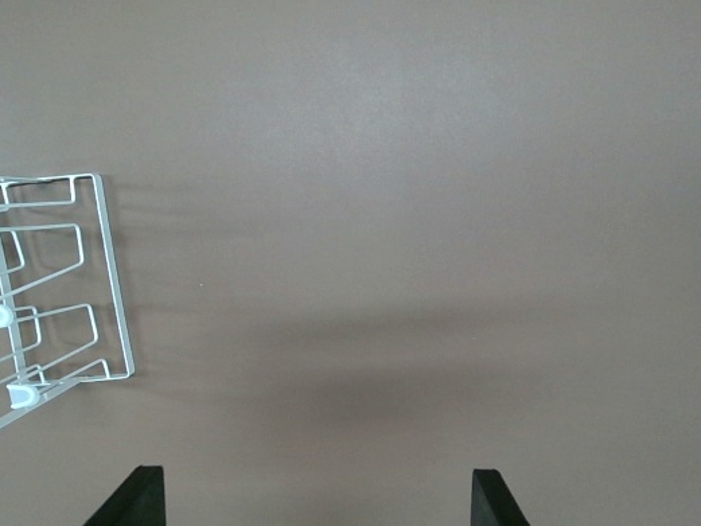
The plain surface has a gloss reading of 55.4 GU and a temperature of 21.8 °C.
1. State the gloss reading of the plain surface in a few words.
55.4 GU
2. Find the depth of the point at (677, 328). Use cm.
54.1 cm
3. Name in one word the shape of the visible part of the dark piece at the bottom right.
Trapezoid
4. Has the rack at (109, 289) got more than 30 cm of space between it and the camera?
Yes
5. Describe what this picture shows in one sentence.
A white wire rack sits at the left of a plain grey surface, with two black gripper fingers reaching in from the bottom edge.
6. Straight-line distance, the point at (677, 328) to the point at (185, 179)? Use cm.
54.4 cm
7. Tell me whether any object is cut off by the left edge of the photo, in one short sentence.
Yes, the white wire rack is cut off by the left edge.
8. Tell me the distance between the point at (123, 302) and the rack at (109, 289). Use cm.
2.0 cm
